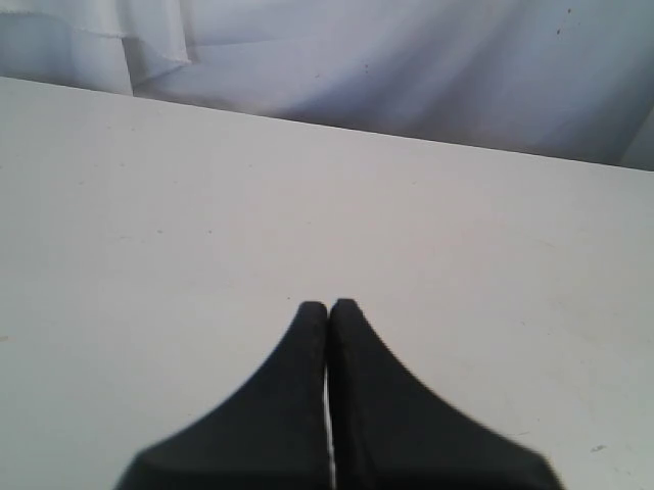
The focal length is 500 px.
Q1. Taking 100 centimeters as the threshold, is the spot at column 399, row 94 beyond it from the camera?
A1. no

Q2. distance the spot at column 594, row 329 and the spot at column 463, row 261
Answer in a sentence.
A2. Going straight from the spot at column 594, row 329 to the spot at column 463, row 261 covers 11.4 centimeters.

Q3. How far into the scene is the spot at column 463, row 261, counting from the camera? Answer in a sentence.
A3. Seen from the camera, the spot at column 463, row 261 lies at a depth of 45.6 centimeters.

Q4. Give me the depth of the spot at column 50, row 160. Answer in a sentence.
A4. From the viewpoint of this photo, the spot at column 50, row 160 is 52.4 centimeters away.

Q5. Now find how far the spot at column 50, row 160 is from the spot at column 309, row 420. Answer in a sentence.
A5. As the crow flies, the spot at column 309, row 420 to the spot at column 50, row 160 is 54.4 centimeters.

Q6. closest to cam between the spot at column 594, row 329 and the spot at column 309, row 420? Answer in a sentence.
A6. The nearer to the camera, of the spot at column 594, row 329 and the spot at column 309, row 420, is the spot at column 309, row 420.

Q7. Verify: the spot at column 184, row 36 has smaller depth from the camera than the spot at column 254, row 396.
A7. no

